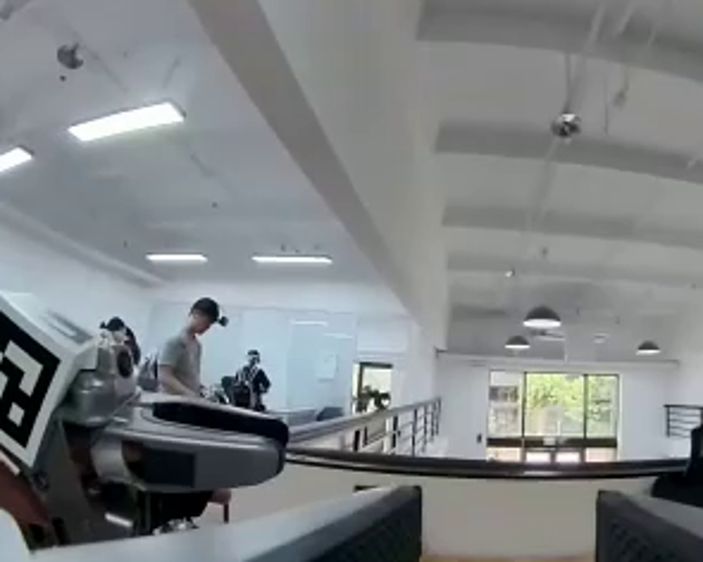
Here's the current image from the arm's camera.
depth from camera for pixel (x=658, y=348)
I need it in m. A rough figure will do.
4.83
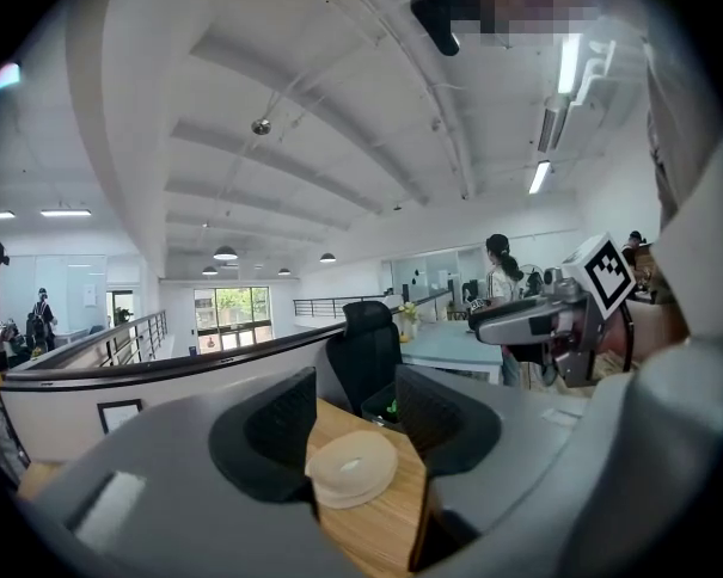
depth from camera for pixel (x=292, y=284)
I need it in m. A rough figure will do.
6.73
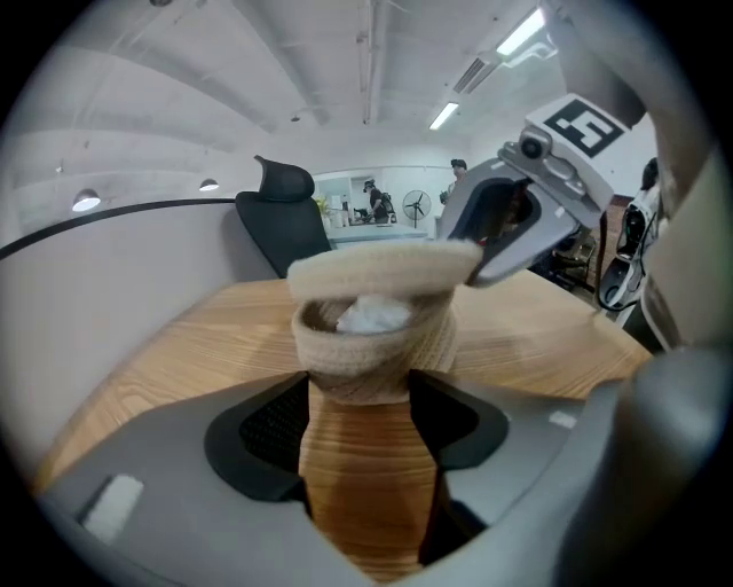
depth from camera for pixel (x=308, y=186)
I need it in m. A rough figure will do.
0.72
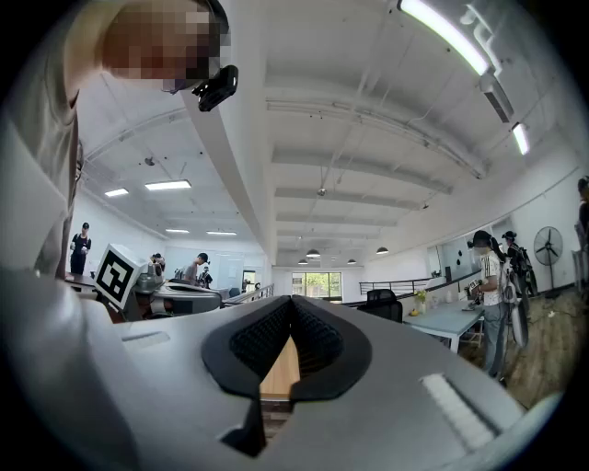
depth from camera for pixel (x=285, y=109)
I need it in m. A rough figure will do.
1.60
